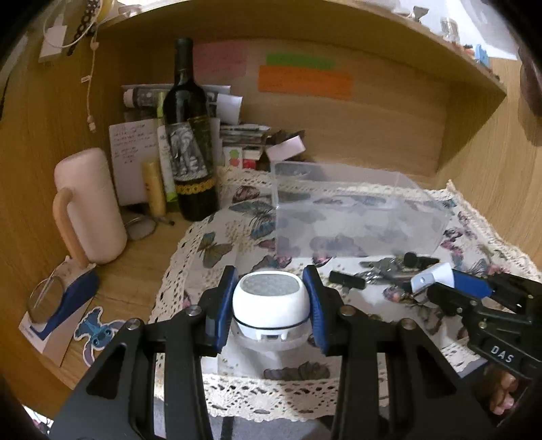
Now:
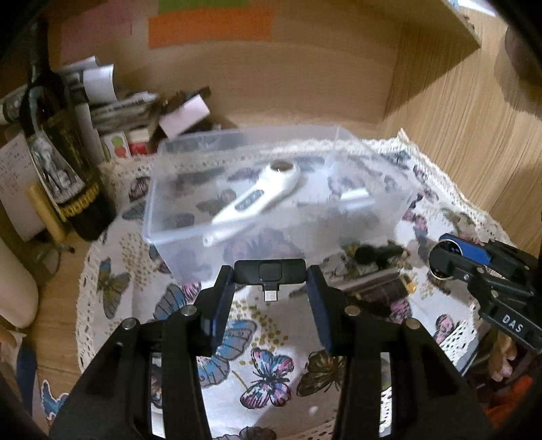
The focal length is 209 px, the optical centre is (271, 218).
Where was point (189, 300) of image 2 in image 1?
[281, 266]
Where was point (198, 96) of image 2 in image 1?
[297, 136]
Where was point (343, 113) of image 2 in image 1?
[403, 165]
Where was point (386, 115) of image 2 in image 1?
[438, 169]
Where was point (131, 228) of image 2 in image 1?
[236, 217]
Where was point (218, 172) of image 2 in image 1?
[305, 196]
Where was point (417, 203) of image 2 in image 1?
[456, 238]
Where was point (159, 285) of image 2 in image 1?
[257, 254]
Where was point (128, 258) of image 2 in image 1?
[231, 235]
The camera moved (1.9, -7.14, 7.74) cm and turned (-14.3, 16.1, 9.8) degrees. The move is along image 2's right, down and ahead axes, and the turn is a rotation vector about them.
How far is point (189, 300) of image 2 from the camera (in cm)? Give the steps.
Same point in image 1: (281, 266)
Lens distortion: too large to triangulate
Depth ≈ 16.2 cm
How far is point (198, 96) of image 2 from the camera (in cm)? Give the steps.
Same point in image 1: (297, 136)
Lens distortion: too large to triangulate
Depth ≈ 24.5 cm
